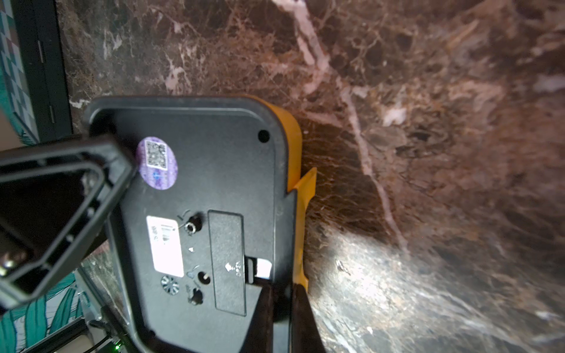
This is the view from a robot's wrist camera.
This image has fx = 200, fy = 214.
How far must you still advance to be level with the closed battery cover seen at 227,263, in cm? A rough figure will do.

about 1 centimeter

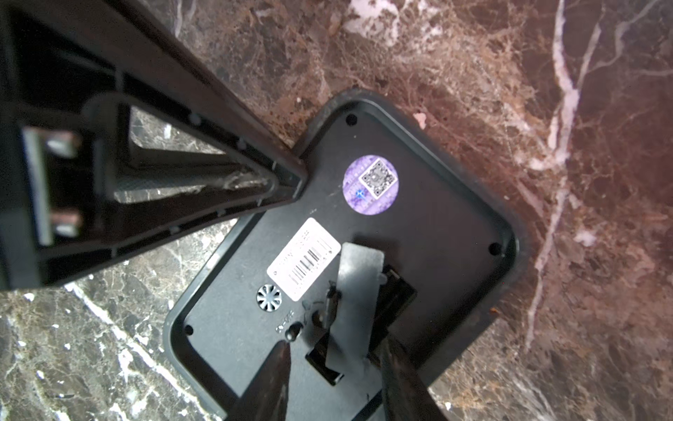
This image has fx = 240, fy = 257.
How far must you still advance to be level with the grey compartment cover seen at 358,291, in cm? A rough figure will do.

about 1 centimeter

